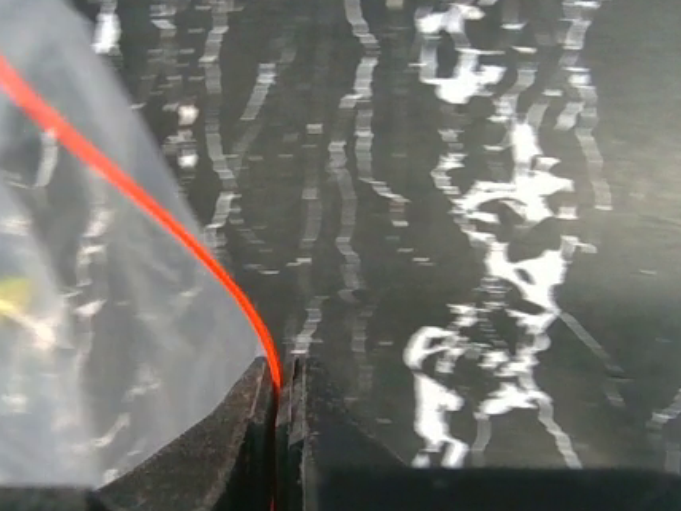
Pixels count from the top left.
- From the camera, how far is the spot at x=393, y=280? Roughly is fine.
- Approximately 30 centimeters
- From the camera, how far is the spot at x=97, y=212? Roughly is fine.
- Approximately 36 centimeters
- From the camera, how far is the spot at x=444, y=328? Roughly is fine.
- Approximately 29 centimeters
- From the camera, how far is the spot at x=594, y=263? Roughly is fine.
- Approximately 26 centimeters
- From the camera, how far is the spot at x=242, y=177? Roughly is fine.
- Approximately 33 centimeters
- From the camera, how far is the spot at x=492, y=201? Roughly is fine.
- Approximately 28 centimeters
